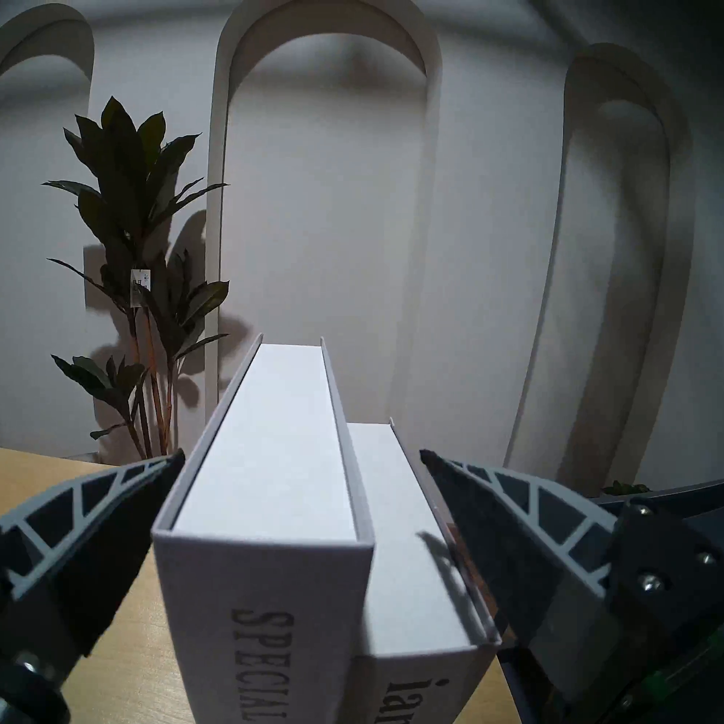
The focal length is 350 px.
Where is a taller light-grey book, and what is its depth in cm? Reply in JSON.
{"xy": [263, 526], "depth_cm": 6.3}
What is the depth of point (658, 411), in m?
1.404
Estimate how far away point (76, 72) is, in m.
1.250
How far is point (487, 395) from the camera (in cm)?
140.6
